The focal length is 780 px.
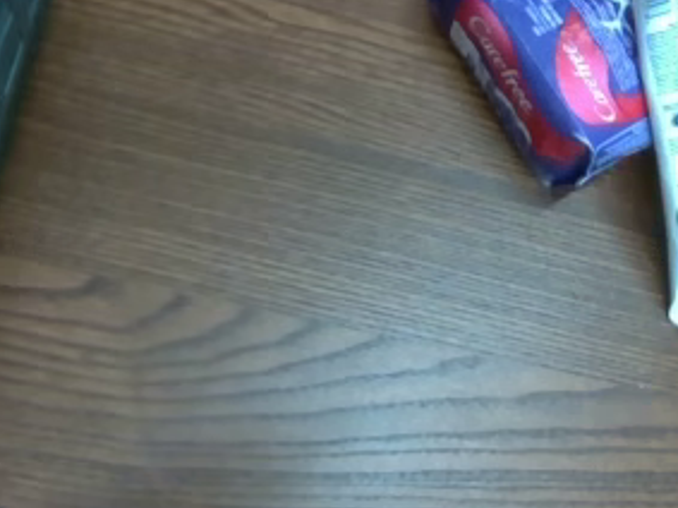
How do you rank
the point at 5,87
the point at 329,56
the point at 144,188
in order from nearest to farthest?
the point at 5,87
the point at 144,188
the point at 329,56

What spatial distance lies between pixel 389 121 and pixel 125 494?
0.214 metres

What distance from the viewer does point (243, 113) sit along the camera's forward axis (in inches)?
15.49

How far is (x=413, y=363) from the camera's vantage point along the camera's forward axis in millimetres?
365

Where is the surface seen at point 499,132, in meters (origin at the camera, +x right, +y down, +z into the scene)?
(0.084, -0.063, 0.400)

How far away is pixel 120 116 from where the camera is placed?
0.389 metres

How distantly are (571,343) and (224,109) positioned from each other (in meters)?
0.206

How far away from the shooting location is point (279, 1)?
16.20 inches

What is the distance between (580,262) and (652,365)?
2.47 inches

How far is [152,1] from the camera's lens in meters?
0.406

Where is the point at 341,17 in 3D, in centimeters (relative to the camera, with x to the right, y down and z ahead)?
(0.3, -12.2, 41.2)

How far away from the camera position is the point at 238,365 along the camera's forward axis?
360 mm

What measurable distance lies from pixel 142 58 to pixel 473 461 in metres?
0.252

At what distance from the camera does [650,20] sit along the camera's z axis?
338mm

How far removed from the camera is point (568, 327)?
1.229 feet

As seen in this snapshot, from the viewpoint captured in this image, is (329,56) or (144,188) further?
(329,56)

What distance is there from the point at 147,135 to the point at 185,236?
2.11 inches

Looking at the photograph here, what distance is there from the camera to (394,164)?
392 millimetres

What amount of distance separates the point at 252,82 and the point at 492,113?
0.123 m

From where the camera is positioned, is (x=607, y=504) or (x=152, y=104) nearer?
(x=607, y=504)

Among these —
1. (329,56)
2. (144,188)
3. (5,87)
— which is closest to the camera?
(5,87)

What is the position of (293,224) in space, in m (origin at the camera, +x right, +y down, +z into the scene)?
(-0.020, -0.014, 0.380)

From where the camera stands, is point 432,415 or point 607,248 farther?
point 607,248
